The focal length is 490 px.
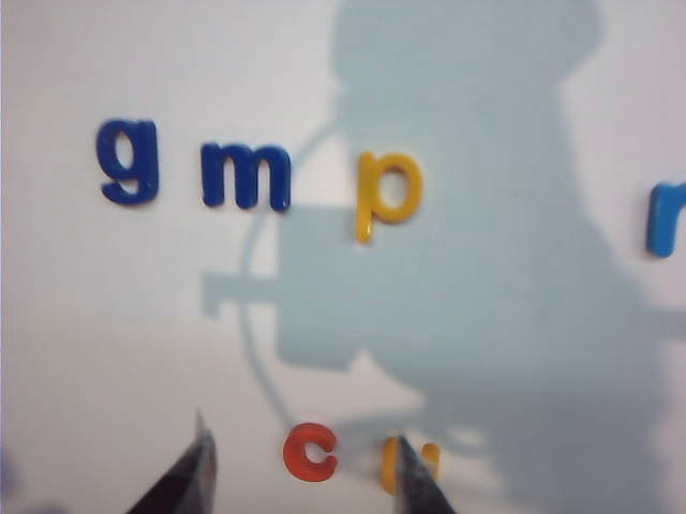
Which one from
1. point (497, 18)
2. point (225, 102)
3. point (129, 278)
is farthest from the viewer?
point (129, 278)

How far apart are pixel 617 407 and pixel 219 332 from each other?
154mm

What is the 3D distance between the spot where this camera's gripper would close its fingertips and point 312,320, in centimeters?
9.7

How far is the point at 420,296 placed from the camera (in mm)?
182

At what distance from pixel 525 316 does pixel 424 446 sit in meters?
0.066

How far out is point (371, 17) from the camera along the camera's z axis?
0.163 meters

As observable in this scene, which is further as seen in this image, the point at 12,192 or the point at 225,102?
the point at 12,192

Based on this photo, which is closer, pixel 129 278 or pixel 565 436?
pixel 565 436

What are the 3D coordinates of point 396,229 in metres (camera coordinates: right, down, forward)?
(0.017, -0.009, 0.178)

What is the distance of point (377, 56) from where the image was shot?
0.543 ft

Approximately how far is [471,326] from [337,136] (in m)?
0.085

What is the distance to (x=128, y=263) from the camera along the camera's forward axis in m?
0.202

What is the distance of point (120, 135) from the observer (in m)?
0.189

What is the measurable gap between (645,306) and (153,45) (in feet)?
0.647

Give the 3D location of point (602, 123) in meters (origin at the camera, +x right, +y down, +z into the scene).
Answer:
(0.082, -0.042, 0.158)

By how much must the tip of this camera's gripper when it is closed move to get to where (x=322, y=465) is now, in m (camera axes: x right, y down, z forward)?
(-0.002, 0.050, 0.108)

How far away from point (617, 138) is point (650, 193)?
2.1 centimetres

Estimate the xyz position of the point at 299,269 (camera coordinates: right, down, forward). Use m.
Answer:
(-0.019, 0.005, 0.188)

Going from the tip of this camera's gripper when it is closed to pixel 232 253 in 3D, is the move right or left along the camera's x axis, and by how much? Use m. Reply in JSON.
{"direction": "left", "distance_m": 0.037}

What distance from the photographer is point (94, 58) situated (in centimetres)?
18.4

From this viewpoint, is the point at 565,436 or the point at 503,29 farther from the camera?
the point at 565,436

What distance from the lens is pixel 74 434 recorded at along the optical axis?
0.744 ft

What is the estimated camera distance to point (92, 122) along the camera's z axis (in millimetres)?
191

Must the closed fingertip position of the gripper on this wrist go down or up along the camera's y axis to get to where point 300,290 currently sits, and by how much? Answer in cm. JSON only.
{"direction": "up", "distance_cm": 2.3}

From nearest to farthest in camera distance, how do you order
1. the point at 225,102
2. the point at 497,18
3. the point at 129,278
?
the point at 497,18, the point at 225,102, the point at 129,278

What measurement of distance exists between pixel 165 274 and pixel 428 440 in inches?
4.92

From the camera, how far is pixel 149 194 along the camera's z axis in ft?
0.624
